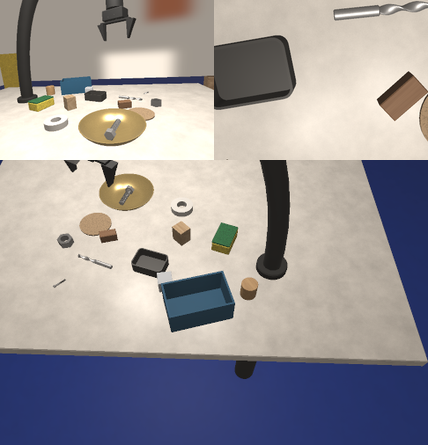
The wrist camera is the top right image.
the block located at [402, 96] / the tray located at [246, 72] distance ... 17.5 centimeters
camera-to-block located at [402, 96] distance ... 34.6 centimeters
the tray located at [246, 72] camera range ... 37.1 centimeters
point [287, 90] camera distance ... 37.2 centimeters
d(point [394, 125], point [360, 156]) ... 5.6 centimeters
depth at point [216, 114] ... 38.7 centimeters
